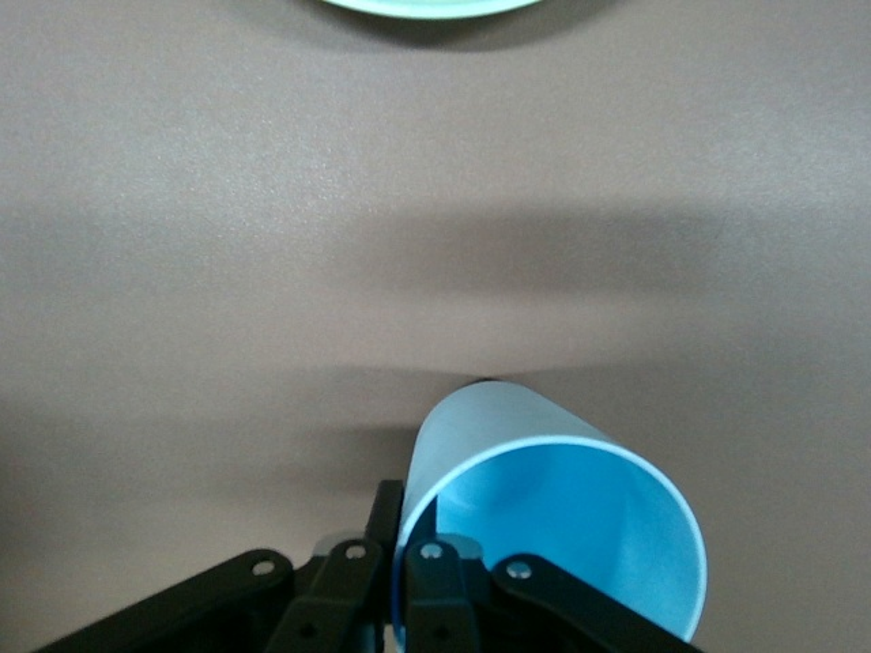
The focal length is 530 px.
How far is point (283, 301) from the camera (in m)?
0.196
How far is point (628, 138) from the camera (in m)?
0.182
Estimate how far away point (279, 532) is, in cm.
21.7
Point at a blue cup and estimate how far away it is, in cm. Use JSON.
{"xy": [524, 476], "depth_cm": 20.5}
